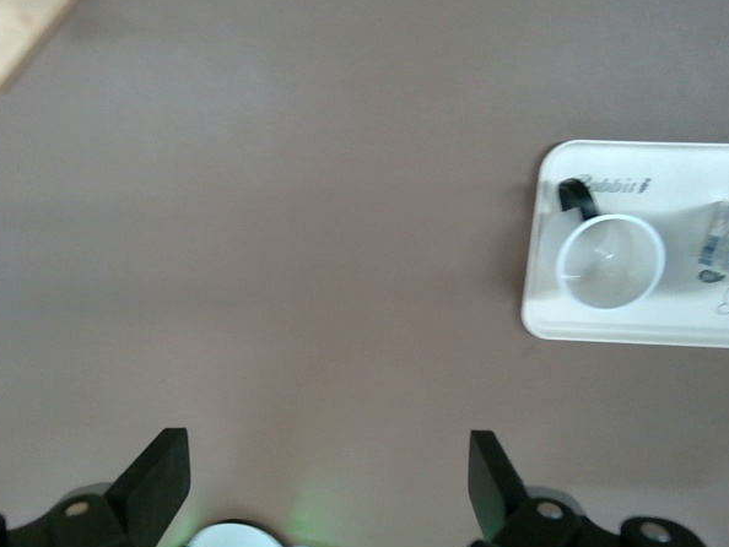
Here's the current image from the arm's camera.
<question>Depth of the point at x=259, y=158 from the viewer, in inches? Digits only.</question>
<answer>20.4</answer>
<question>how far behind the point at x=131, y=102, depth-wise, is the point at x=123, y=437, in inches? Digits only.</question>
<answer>4.9</answer>
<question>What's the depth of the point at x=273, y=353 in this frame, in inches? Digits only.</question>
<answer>23.0</answer>
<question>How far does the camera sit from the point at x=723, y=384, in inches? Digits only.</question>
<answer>22.0</answer>
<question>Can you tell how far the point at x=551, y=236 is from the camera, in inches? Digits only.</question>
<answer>20.4</answer>
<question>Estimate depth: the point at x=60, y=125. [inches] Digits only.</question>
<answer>20.6</answer>
